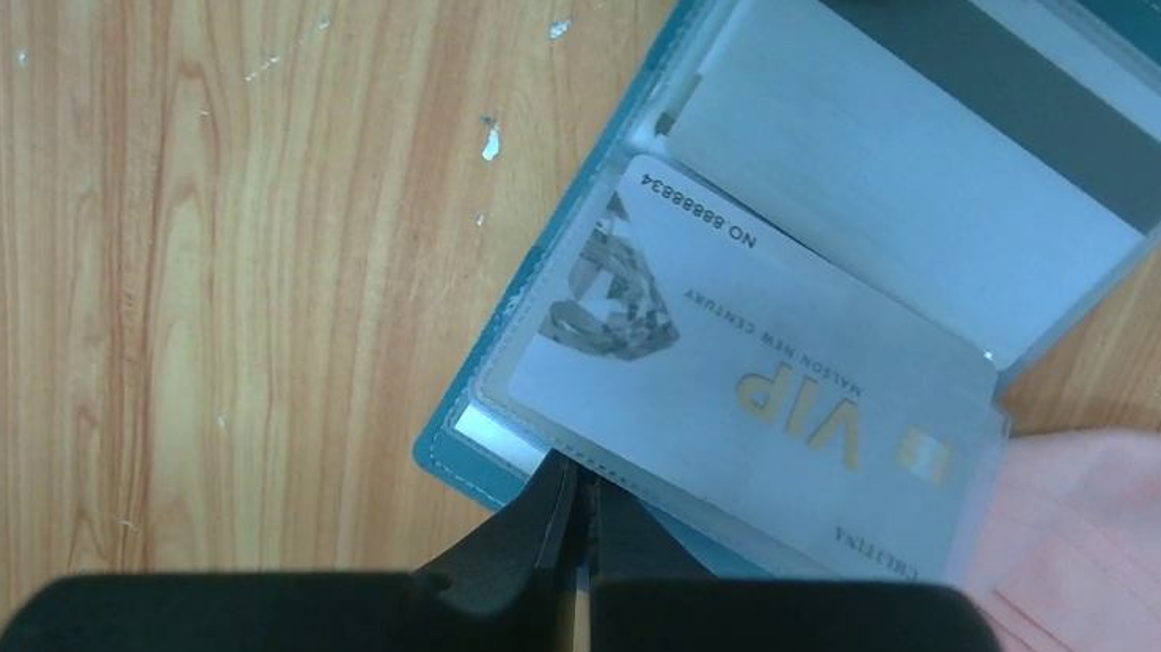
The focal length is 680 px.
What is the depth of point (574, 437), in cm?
11.3
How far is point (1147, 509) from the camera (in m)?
0.15
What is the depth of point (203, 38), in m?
0.14
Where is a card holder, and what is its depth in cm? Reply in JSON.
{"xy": [889, 173], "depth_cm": 12.6}
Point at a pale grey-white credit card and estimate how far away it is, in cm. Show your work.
Pixel: (704, 362)
Opposite edges: (548, 268), (962, 509)
Span in pixels = √((962 - 548)² + (509 - 268)²) = 479 px
Actual span ≈ 8.9 cm
Depth = focal length × actual span / span in pixels = 680 × 8.9 / 479 = 12.6 cm
